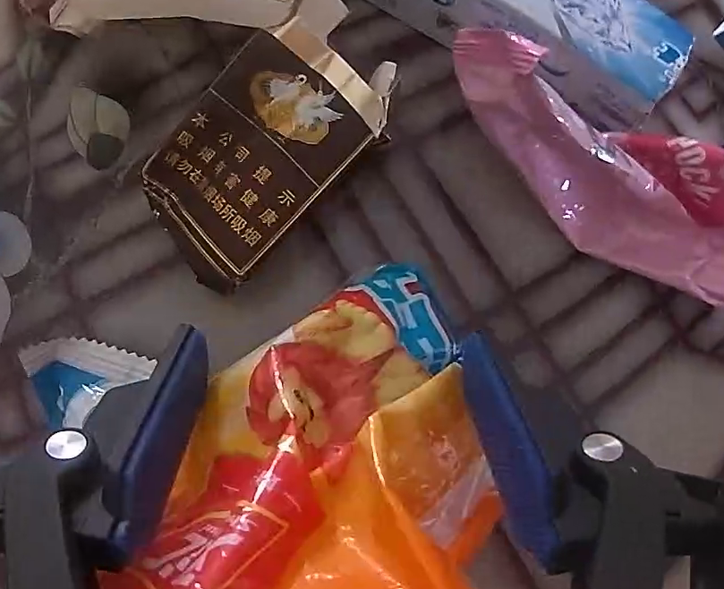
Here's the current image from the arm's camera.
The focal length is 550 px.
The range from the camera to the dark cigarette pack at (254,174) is 154 mm.
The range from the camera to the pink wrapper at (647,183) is 151 mm.
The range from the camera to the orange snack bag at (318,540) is 94 mm.
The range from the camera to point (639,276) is 177 mm.
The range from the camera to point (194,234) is 157 mm.
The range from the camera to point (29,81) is 191 mm.
